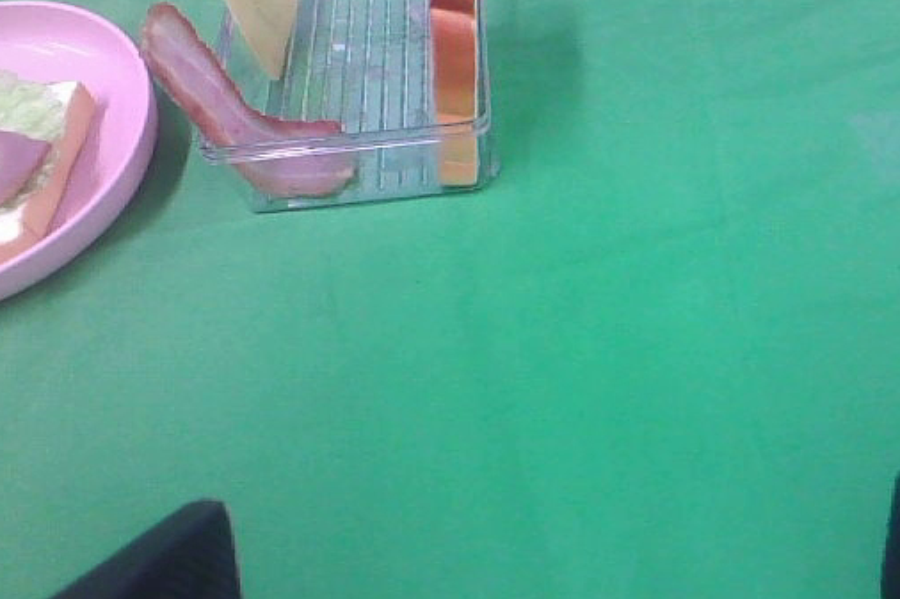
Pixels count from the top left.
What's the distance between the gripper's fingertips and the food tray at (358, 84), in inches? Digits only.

15.9

